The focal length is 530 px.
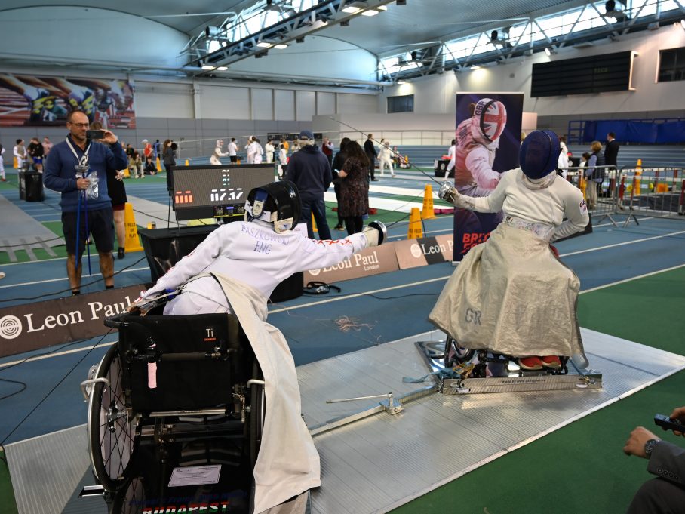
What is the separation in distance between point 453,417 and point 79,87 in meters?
29.5

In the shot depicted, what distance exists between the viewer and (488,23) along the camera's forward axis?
27.6 meters

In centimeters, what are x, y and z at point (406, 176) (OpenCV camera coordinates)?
(245, -307, 2030)

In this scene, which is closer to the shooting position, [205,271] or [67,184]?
[205,271]

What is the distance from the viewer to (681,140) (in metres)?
21.9

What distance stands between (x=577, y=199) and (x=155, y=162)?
24.3m

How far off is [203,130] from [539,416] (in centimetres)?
3056

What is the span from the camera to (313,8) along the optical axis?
18.2 m

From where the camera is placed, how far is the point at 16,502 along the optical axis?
252 centimetres

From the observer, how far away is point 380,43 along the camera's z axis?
33.5 m

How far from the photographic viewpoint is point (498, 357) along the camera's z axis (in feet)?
12.5

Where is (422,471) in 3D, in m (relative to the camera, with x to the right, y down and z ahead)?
(0.41, 1.09, 2.70)

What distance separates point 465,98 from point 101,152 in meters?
4.07

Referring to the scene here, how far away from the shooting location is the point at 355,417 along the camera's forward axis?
10.5ft

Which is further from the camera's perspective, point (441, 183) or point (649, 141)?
point (649, 141)

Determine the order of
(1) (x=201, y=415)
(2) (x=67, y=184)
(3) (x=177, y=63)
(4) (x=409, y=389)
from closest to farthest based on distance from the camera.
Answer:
(1) (x=201, y=415)
(4) (x=409, y=389)
(2) (x=67, y=184)
(3) (x=177, y=63)

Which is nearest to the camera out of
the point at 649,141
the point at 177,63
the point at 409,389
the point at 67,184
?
the point at 409,389

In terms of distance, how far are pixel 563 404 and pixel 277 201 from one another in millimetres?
2241

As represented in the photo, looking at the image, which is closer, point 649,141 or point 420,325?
point 420,325

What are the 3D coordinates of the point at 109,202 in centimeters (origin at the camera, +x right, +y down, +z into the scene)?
(-225, -52, 519)

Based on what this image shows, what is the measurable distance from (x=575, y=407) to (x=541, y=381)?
298 millimetres

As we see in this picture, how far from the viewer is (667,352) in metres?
4.12

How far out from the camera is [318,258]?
282cm
